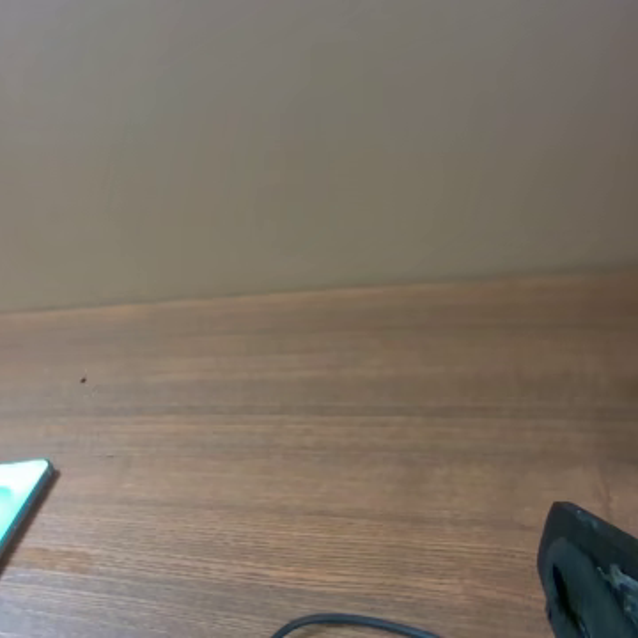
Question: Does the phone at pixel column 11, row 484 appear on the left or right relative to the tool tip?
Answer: left

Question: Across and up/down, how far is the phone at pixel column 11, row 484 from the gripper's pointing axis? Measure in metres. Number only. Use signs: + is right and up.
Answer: [-0.188, -0.216]

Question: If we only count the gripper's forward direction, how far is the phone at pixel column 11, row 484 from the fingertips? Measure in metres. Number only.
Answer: 0.260

